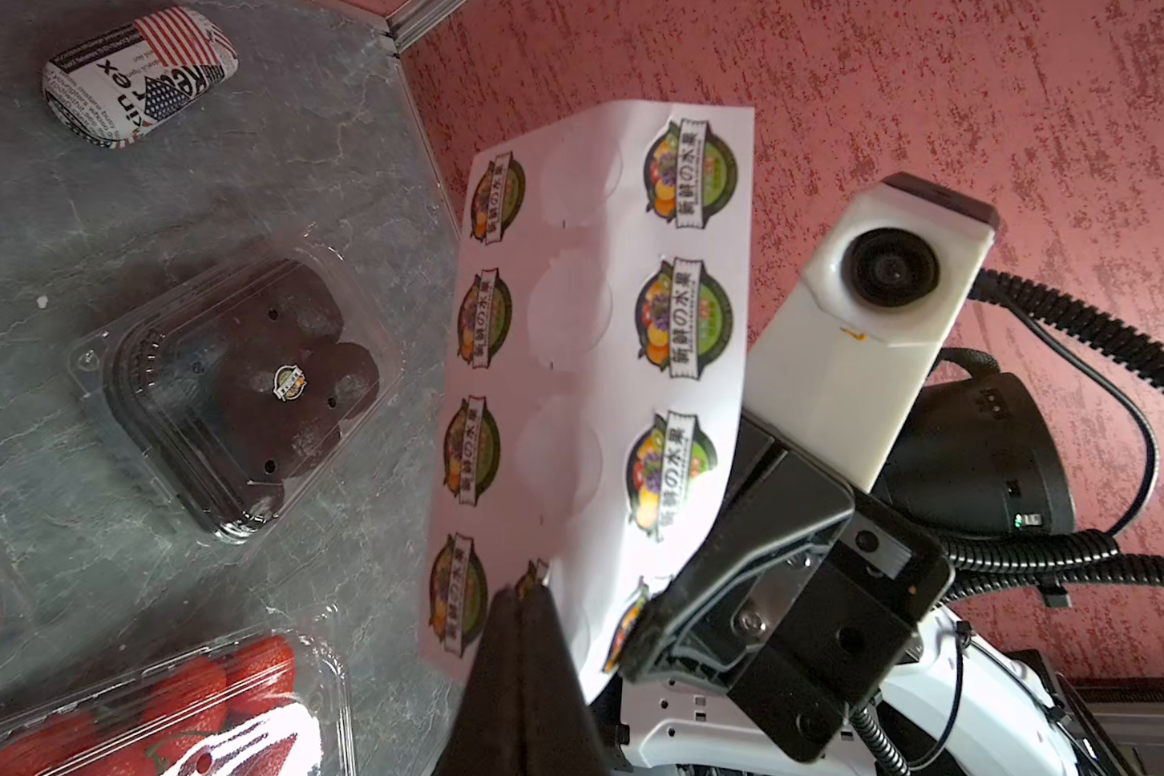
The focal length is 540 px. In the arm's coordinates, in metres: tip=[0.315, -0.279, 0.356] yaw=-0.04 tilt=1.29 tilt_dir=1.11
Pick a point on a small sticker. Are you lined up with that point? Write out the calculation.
Small sticker: pixel (674, 450)
Going straight down, the gripper lands at: (447, 621)
Gap right in the picture ≈ 0.000 m
Gap up in the picture ≈ 0.021 m
Picture right, in the arm's axes = (cos(yaw), sin(yaw)) = (cos(-0.04), sin(-0.04)) = (0.999, -0.040)
Picture up, in the arm's axes = (-sin(yaw), cos(yaw)) = (0.040, 0.999)
Move = gap right × picture right + gap up × picture up = 0.000 × (0.999, -0.040) + 0.021 × (0.040, 0.999) = (0.001, 0.021) m
New position = tip + move = (0.315, -0.279) + (0.001, 0.021) = (0.316, -0.258) m
Distance to move = √(0.001² + 0.021²) = 0.021 m
Lined up (within 0.02 m)? 0.021 ≥ 0.02, so no
